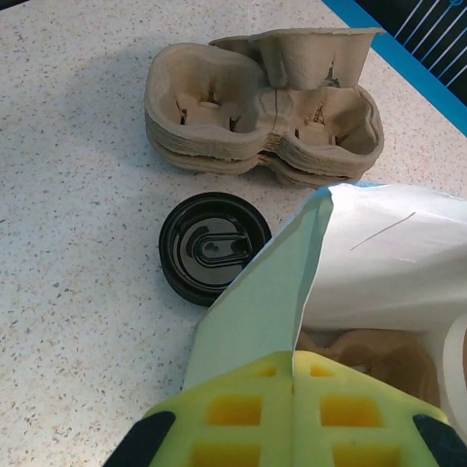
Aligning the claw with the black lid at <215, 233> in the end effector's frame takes 67 mm left and 73 mm down.
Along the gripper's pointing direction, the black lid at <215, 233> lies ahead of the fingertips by 217 mm.
